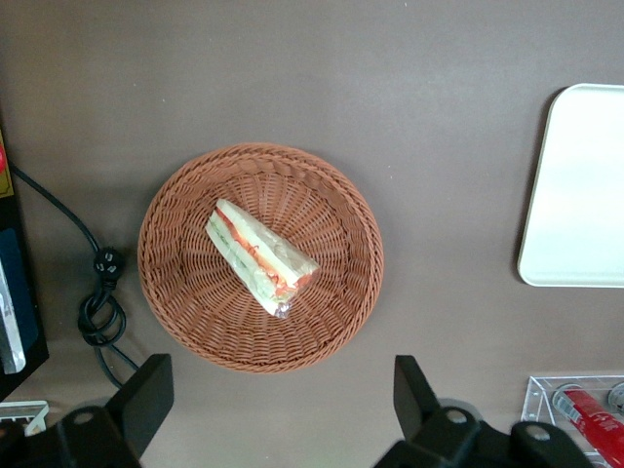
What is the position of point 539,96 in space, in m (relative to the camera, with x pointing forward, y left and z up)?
(0.466, -0.279, 0.177)

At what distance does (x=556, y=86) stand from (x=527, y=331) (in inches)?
13.52

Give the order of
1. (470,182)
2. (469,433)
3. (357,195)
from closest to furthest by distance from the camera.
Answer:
1. (469,433)
2. (357,195)
3. (470,182)

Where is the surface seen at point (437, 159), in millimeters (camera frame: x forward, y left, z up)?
(482, -157, 102)

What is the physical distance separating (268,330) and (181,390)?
0.171m

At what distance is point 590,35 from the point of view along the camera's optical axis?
1.474ft

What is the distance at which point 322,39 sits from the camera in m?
0.436

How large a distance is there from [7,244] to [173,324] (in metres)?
0.210

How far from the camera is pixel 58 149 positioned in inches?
17.97

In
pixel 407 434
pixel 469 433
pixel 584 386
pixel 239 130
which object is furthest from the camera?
pixel 584 386

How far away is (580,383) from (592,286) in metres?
0.170

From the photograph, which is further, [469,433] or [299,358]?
[299,358]

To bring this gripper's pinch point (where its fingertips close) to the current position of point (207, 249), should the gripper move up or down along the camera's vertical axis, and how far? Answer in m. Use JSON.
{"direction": "up", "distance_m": 0.039}

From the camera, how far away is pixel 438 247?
20.35 inches

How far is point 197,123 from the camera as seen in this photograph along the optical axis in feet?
1.494

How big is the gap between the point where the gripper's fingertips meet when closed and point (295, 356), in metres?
0.350

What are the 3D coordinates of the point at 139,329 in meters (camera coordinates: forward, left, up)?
(0.530, 0.246, -0.127)

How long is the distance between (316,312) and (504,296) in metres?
0.274

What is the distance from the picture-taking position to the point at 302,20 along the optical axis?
16.90 inches

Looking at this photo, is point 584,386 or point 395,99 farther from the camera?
point 584,386

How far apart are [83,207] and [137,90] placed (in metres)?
0.164

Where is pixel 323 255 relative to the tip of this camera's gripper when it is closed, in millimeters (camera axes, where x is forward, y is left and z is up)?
(332, -23, 30)

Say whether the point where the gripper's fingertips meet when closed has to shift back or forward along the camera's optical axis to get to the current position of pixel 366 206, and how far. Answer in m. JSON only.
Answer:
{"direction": "forward", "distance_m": 0.273}

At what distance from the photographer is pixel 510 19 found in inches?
17.31

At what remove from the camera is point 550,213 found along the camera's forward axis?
1.663ft

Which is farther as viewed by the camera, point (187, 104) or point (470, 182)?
point (470, 182)

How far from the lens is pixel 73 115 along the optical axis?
1.463 ft
